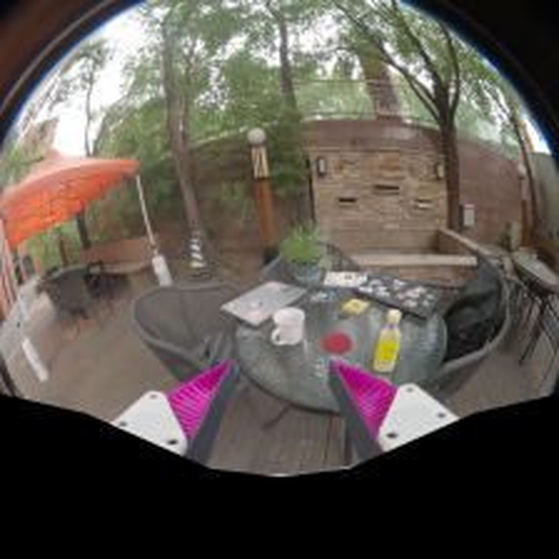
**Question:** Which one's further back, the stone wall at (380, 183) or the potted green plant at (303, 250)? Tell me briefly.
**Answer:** It would be the stone wall.

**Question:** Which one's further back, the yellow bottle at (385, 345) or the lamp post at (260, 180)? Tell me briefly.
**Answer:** It would be the lamp post.

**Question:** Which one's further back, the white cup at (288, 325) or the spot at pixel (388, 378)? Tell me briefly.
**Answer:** It would be the white cup at (288, 325).

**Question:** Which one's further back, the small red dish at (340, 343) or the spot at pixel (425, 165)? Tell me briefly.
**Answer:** It would be the spot at pixel (425, 165).

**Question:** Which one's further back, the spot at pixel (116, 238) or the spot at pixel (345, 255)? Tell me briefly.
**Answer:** It would be the spot at pixel (116, 238).

